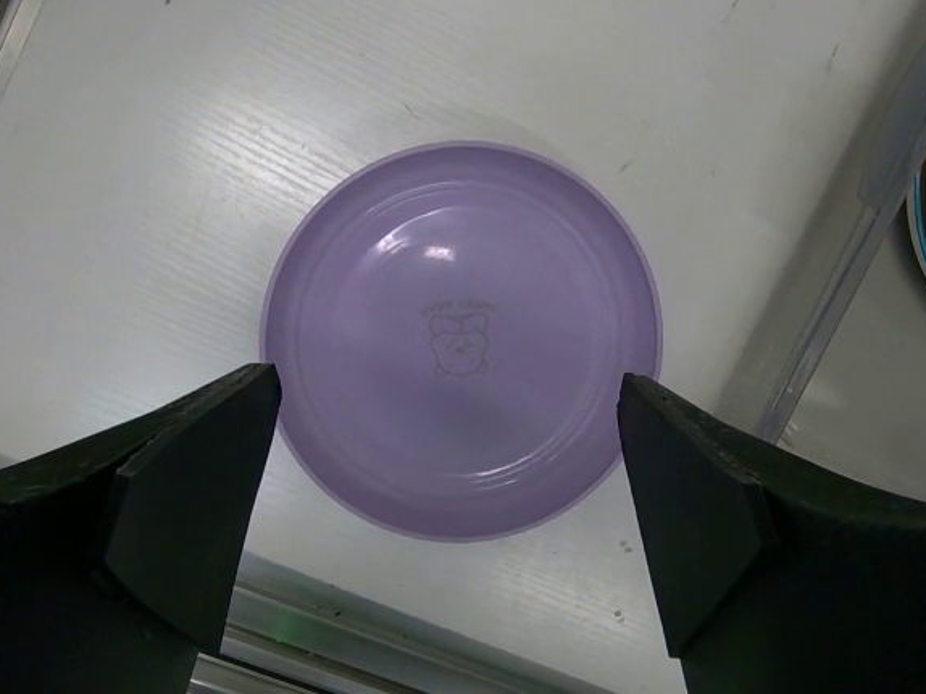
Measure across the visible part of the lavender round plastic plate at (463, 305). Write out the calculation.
Real size ≈ 19.9 cm
Edge pixels: (377, 524), (537, 157)
Apparent size = sqrt((537 - 377)^2 + (524 - 157)^2) = 400 px
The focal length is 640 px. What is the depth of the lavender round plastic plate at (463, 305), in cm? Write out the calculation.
Depth = focal length * real size / apparent size = 640 * 19.9 / 400 = 31.8 cm
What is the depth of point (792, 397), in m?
0.270
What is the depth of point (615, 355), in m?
0.339
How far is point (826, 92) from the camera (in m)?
0.344
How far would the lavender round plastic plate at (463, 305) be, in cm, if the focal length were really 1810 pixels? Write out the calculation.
Depth = focal length * real size / apparent size = 1810 * 19.9 / 400 = 90.0 cm
